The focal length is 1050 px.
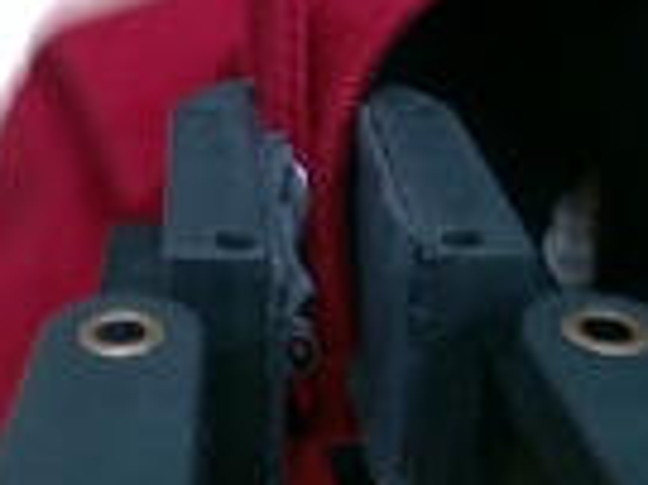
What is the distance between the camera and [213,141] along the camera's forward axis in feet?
0.32

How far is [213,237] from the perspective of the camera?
0.268 ft

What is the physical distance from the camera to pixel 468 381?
84 millimetres

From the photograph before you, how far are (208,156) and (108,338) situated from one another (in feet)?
0.08

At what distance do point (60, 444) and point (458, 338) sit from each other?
0.03 metres

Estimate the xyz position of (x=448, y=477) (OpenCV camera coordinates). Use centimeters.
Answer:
(0.9, 1.8, 8.7)

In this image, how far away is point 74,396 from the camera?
0.220 feet

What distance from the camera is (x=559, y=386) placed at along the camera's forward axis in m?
0.07

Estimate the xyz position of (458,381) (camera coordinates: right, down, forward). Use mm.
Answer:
(10, 11, 84)

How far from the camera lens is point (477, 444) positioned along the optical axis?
3.39 inches

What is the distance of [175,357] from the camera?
0.232 ft

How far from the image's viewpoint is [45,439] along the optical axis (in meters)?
0.06

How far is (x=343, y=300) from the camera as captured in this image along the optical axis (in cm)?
9.9

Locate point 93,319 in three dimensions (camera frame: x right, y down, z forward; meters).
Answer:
(-0.017, 0.005, 0.075)
